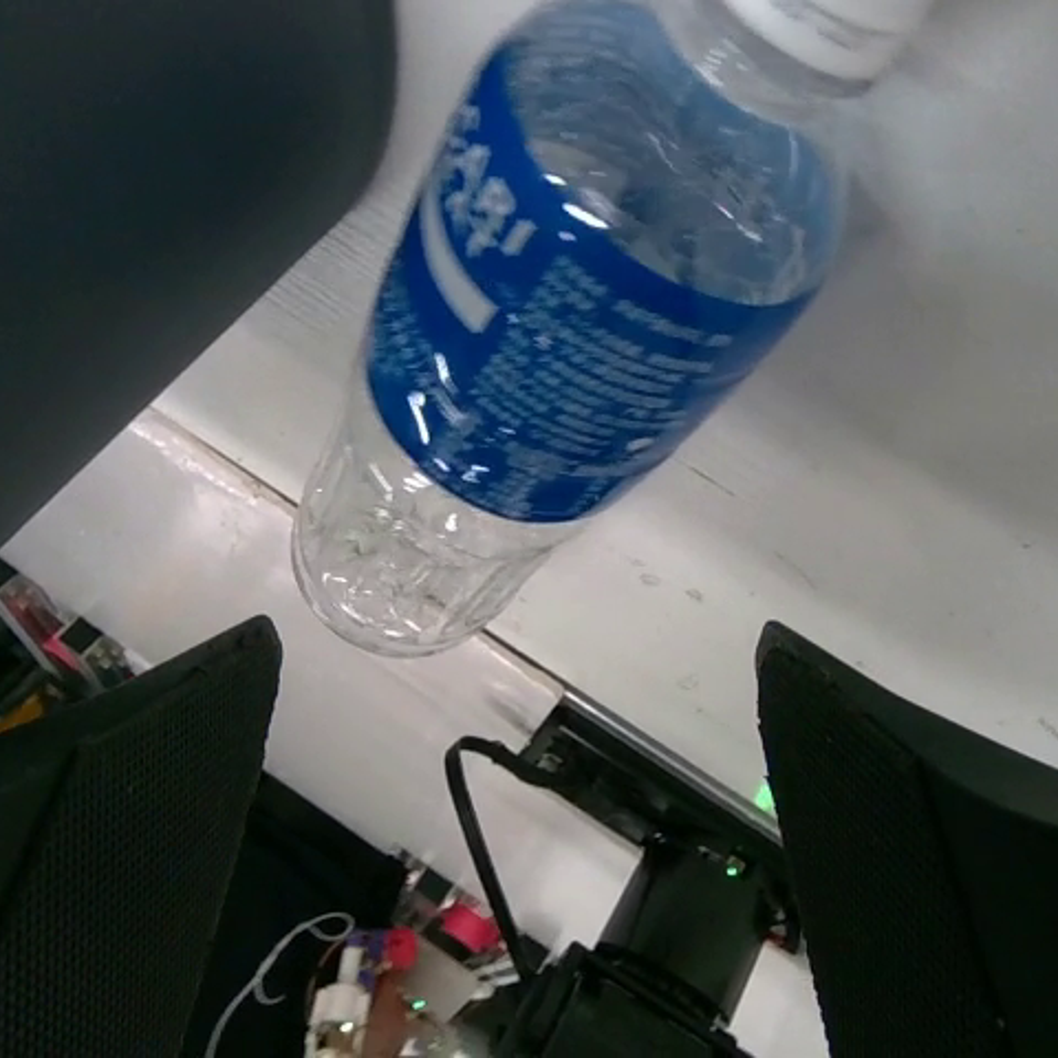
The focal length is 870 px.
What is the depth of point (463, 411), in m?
0.14
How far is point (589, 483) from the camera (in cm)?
15.0
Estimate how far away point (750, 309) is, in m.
0.12
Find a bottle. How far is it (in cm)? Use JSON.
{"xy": [627, 219], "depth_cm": 11.1}
